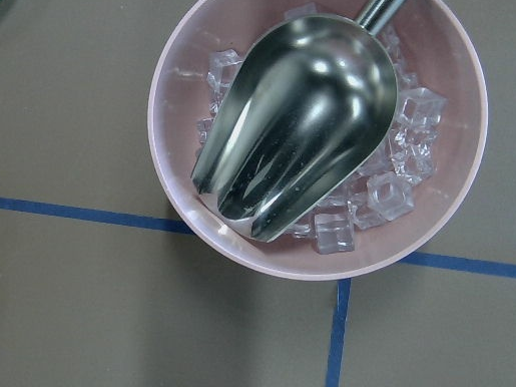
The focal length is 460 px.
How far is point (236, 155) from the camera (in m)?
0.306
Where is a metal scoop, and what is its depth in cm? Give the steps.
Position in the image: (307, 109)
Edges: (268, 33), (378, 142)
Size in pixels = sqrt((378 - 268)^2 + (142 - 33)^2) = 155 px
Real size: about 9.5 cm
Depth = focal length * real size / size in pixels = 460 * 9.5 / 155 = 28.2 cm
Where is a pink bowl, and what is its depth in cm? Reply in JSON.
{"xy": [249, 2], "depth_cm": 31.9}
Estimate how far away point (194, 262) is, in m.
0.385
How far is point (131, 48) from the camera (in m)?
0.403
